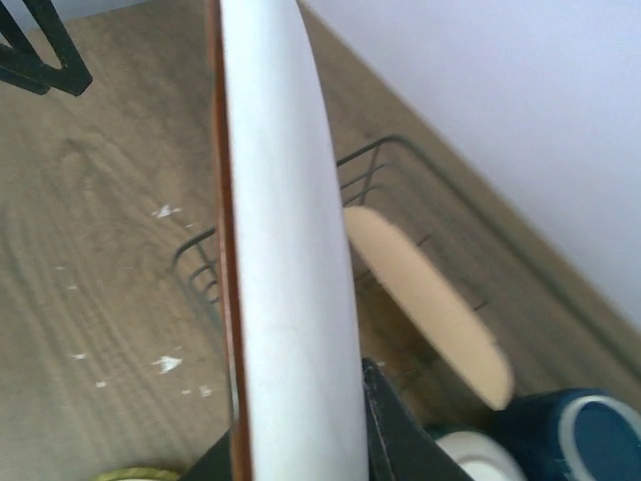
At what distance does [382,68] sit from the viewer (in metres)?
0.580

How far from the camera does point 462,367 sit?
23.3cm

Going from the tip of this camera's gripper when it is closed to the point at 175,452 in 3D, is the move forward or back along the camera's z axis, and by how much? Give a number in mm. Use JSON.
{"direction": "forward", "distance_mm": 232}

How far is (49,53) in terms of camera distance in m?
0.494

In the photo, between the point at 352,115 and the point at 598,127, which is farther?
the point at 352,115

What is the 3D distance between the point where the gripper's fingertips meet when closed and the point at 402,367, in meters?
0.320

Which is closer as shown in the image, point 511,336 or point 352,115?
point 511,336

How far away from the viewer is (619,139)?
37.5cm

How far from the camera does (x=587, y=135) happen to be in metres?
0.396

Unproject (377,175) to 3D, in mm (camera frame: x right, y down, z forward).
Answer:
(75, -83, 501)

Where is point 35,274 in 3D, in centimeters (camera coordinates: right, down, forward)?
(-27.5, 3.3, 37.6)

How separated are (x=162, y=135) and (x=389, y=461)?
49.5 cm

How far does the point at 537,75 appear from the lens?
0.405 m

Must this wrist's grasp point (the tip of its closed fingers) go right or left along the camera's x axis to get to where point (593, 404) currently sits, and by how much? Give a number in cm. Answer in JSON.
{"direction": "right", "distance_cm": 20.5}

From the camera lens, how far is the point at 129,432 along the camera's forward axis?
0.328 metres

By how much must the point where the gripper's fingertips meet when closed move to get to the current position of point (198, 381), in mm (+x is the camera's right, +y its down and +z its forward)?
(-111, 94, 260)

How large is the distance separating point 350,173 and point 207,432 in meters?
0.327

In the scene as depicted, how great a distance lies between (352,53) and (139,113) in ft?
1.080

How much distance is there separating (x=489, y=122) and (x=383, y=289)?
249mm

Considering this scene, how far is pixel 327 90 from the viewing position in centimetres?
56.0

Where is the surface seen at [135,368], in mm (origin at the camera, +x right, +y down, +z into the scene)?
(-166, 116, 352)

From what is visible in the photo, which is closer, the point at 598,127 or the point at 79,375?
the point at 79,375

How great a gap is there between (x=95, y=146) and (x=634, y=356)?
663 millimetres

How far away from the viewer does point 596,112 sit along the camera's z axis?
1.243 ft

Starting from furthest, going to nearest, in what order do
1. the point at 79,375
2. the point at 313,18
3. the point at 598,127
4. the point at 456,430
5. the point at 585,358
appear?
1. the point at 313,18
2. the point at 585,358
3. the point at 598,127
4. the point at 79,375
5. the point at 456,430

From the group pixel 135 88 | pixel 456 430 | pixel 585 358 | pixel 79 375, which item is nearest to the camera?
pixel 456 430

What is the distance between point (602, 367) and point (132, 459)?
18.83 inches
